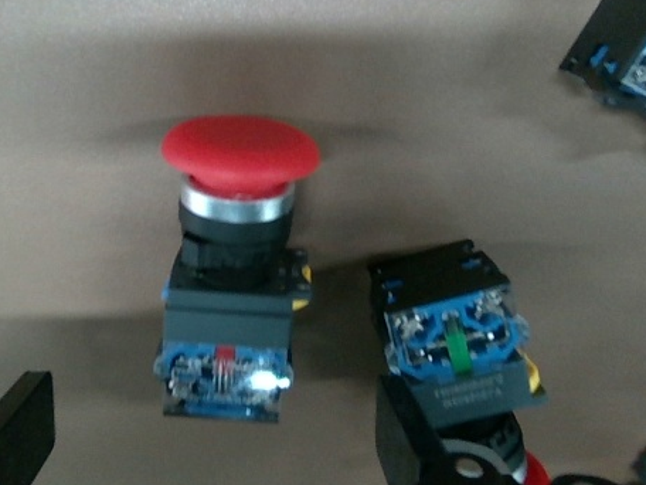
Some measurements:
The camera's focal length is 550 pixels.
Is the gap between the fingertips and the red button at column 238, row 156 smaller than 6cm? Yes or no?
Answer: No
